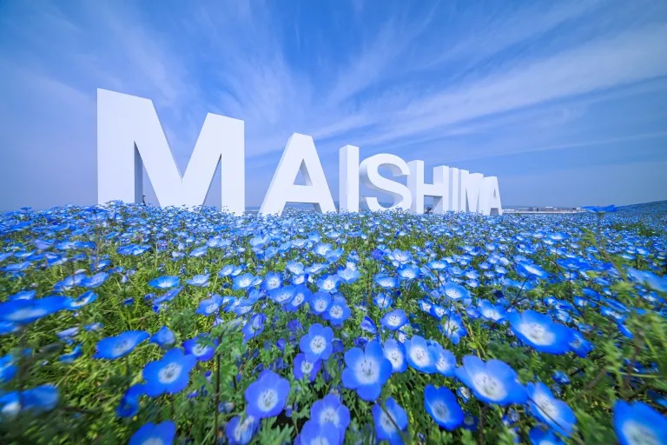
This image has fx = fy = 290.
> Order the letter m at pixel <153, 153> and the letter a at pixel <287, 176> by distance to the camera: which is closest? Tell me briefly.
It looks like the letter m is nearer.
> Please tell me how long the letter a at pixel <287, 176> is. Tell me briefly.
It's 4.1 ft long.
